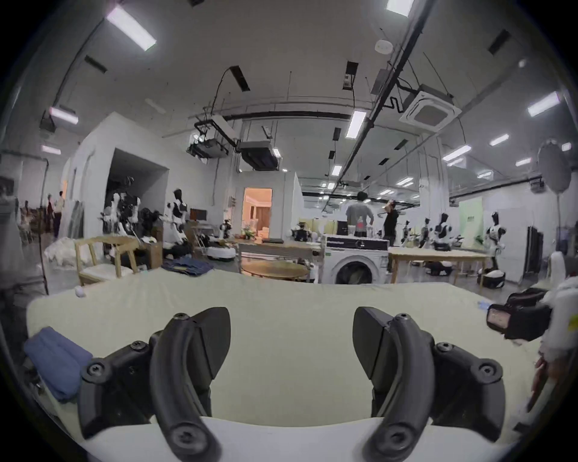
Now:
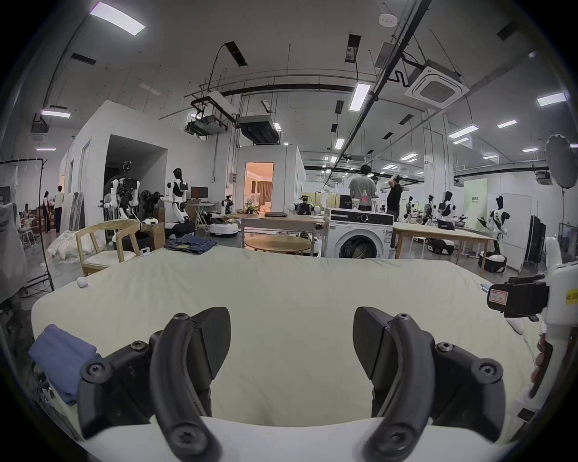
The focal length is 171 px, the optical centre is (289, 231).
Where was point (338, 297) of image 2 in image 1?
[332, 322]
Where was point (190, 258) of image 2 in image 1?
[187, 280]
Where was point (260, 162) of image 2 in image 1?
[259, 188]
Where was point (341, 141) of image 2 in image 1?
[338, 167]
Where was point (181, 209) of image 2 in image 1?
[180, 230]
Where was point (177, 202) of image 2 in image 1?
[176, 223]
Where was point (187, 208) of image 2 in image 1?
[185, 229]
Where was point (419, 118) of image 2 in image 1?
[414, 142]
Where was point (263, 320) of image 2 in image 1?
[257, 342]
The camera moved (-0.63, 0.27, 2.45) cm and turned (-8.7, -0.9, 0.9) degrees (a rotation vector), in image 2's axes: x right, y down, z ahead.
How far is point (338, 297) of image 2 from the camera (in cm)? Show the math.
Match in image 1: (332, 322)
Lens distortion: too large to triangulate
Depth ≈ 53.4 cm
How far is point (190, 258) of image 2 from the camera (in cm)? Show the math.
Match in image 1: (187, 280)
Lens distortion: too large to triangulate
Depth ≈ 76.0 cm
